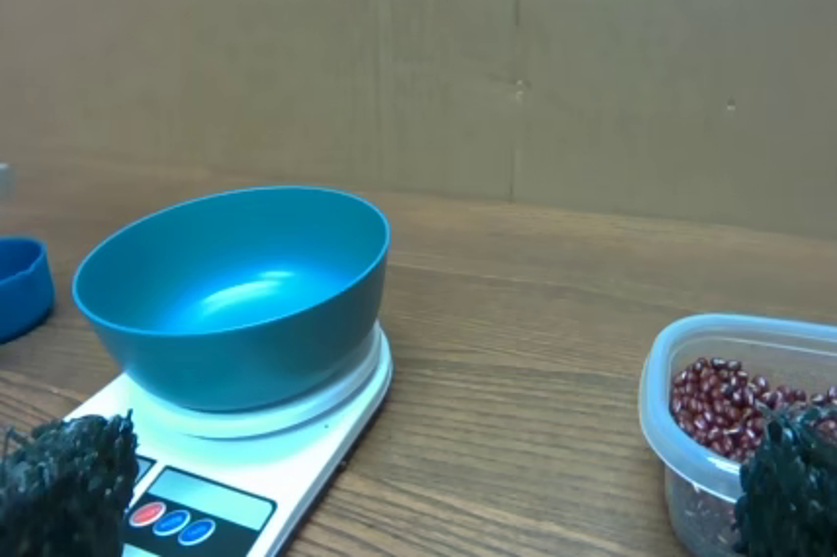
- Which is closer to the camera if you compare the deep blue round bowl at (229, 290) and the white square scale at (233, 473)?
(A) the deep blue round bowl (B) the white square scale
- (B) the white square scale
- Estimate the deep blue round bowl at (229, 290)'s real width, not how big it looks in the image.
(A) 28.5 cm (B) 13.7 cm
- (B) 13.7 cm
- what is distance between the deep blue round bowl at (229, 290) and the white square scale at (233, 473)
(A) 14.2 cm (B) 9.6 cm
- (A) 14.2 cm
